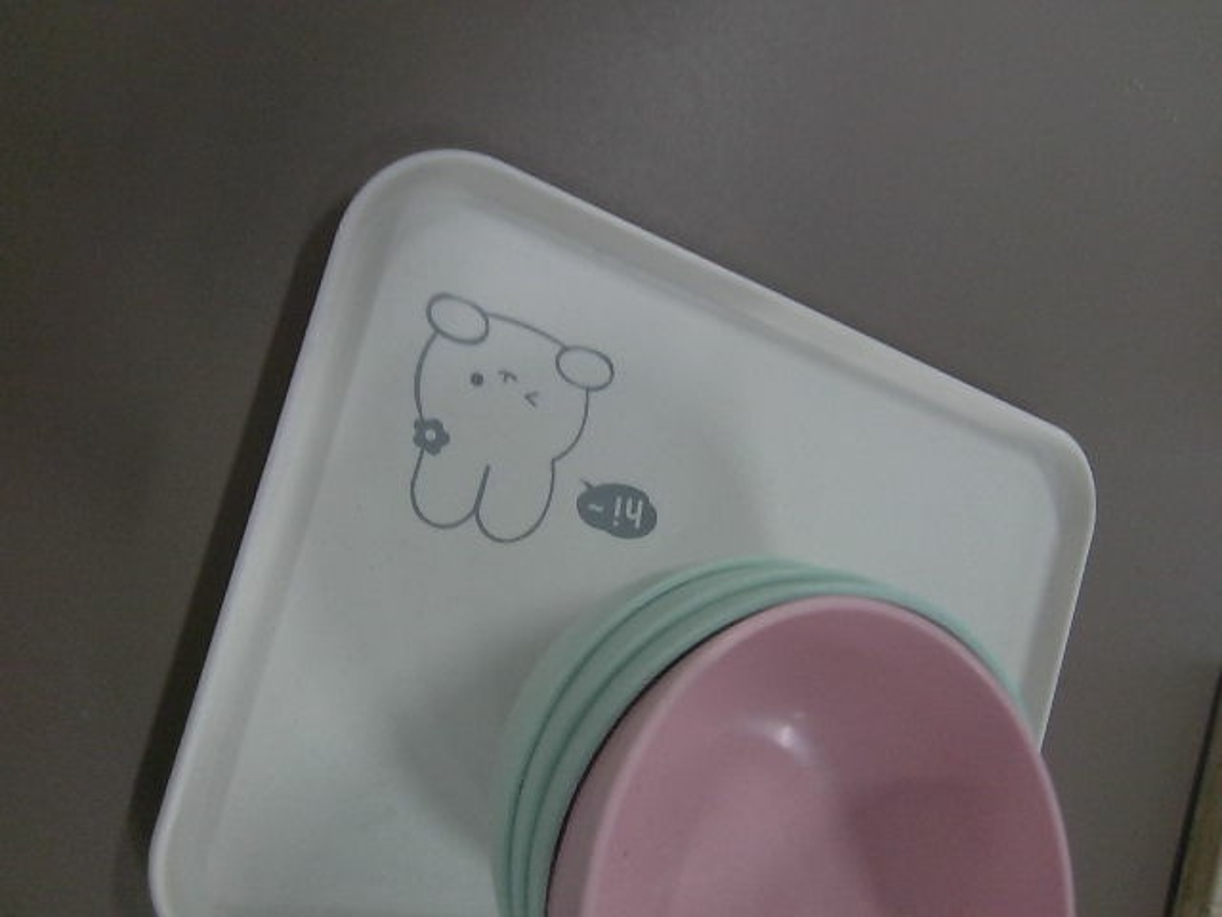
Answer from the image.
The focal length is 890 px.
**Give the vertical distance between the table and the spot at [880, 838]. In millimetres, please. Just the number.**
47

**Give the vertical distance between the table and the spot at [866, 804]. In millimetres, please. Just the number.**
44

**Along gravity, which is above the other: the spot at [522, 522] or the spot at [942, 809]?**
spot at [942, 809]

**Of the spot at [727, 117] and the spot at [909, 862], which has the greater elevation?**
spot at [909, 862]

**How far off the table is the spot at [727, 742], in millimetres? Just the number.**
37

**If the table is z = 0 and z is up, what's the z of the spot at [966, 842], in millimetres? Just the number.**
63

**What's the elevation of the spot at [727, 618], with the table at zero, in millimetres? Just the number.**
56

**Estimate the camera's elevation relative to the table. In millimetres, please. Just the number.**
246

